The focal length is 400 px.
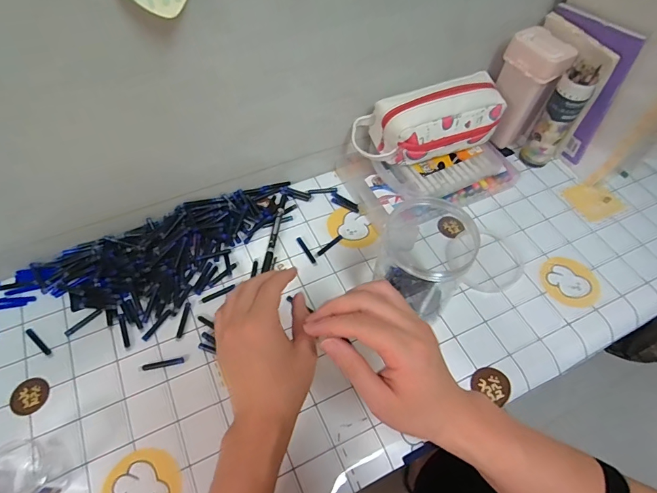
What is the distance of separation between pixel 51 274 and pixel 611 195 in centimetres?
86.3

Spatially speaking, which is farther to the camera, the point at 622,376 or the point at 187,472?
the point at 622,376

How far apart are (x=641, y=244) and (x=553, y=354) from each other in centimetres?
25.7

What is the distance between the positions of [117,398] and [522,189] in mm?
659

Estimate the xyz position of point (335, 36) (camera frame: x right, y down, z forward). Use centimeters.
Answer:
(0.9, -26.9, 51.6)

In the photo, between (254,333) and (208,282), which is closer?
(254,333)

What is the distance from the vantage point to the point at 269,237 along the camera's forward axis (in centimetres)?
58.7

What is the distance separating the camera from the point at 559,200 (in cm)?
65.8

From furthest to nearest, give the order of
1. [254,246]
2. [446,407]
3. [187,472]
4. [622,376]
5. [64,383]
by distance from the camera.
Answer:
1. [622,376]
2. [254,246]
3. [64,383]
4. [187,472]
5. [446,407]

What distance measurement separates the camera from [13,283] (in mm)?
534

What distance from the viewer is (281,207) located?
60.3 cm

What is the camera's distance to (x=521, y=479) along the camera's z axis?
33.0 cm

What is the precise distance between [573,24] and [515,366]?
0.497 m

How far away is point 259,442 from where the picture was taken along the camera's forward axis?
1.047ft

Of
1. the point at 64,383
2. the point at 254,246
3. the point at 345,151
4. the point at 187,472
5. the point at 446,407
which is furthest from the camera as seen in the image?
the point at 345,151

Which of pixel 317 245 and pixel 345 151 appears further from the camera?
pixel 345 151

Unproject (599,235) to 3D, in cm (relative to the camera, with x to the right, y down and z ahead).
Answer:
(41.7, -1.7, 62.0)

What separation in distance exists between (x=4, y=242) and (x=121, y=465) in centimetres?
32.3

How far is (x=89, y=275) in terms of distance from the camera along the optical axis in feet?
1.742

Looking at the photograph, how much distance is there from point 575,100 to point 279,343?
55.2cm

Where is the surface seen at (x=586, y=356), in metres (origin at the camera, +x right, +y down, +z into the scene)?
(0.333, 0.142, 0.522)

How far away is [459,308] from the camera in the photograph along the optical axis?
0.537 m

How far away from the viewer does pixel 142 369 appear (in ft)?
1.555
